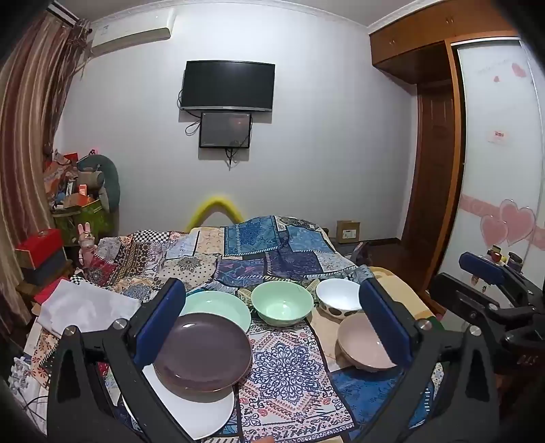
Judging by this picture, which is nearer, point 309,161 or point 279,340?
point 279,340

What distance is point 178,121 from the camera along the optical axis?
143.0cm

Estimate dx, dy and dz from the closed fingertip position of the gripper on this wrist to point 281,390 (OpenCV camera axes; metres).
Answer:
(0.015, 0.256, 0.141)

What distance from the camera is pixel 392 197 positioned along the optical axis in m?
2.140

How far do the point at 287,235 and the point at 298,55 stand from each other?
1.633m

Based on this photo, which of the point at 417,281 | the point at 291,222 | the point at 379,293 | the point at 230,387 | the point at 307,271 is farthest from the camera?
the point at 417,281

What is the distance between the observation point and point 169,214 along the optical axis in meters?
1.638

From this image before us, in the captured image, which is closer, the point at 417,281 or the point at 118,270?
the point at 118,270

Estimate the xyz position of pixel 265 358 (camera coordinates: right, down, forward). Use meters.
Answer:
(-0.015, 0.264, 0.338)

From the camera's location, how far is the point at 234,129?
149.3 cm

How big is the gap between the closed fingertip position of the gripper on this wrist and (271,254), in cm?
75.1

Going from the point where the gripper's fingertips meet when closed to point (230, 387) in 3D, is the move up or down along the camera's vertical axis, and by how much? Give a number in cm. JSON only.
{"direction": "down", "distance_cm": 25.0}

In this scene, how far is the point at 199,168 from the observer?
1592 mm

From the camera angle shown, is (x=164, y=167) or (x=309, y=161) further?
(x=309, y=161)

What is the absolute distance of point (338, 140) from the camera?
1.785 metres

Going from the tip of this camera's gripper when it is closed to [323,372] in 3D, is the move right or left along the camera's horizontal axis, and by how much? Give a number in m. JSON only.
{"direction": "right", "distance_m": 0.094}

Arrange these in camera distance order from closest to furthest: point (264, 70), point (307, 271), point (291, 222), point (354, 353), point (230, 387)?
point (230, 387) → point (354, 353) → point (307, 271) → point (291, 222) → point (264, 70)

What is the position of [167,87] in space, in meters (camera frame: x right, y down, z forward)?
(-0.867, -1.091, 1.308)

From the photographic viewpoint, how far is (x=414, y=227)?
204.3cm

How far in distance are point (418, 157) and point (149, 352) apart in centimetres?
265.4

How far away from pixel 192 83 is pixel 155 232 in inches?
45.87

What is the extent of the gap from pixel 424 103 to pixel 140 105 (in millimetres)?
2903

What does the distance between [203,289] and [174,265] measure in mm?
243

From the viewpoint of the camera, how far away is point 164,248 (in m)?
0.953

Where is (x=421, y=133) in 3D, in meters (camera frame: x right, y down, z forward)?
(1.706, -0.998, 1.816)

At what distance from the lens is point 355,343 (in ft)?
1.210

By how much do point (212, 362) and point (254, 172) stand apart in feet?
5.069
